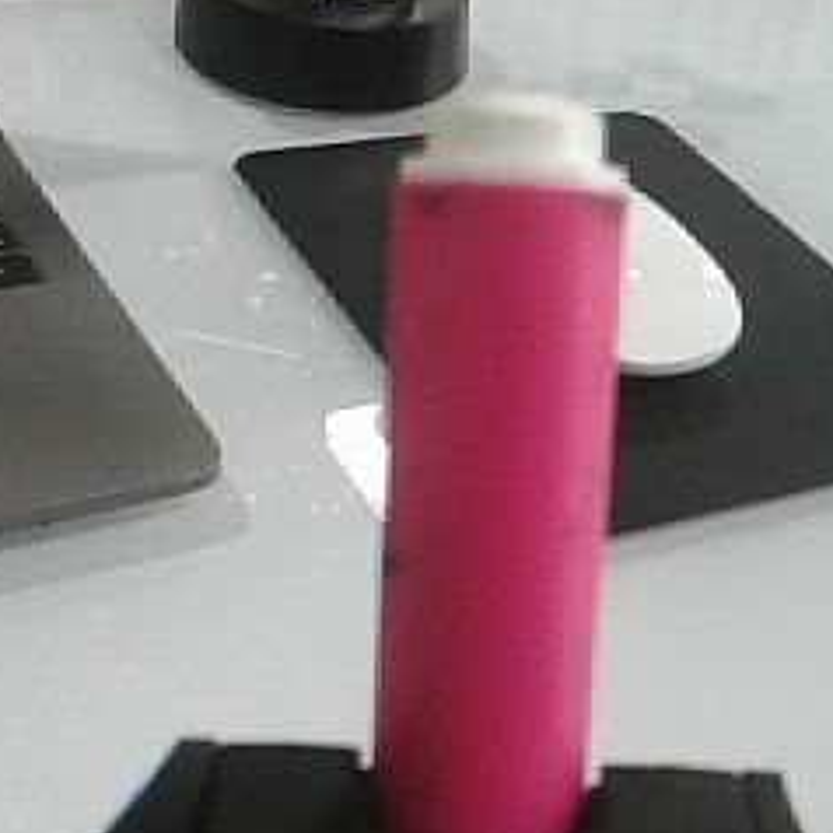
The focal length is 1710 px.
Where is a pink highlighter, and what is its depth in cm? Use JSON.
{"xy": [516, 201], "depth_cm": 9.5}
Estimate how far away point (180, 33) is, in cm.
61.4
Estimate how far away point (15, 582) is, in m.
0.385
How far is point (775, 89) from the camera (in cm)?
66.7
